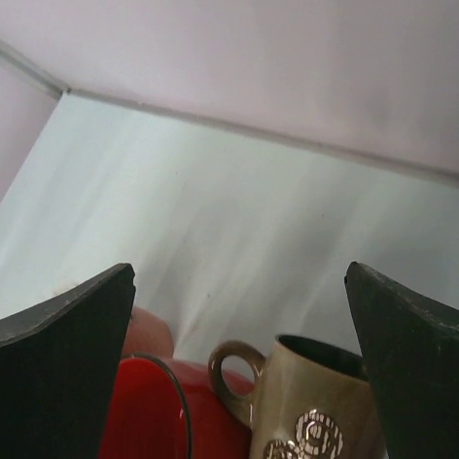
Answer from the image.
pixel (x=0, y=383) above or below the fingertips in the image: Below.
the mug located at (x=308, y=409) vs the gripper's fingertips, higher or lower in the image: Lower.
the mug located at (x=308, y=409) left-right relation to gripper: Right.
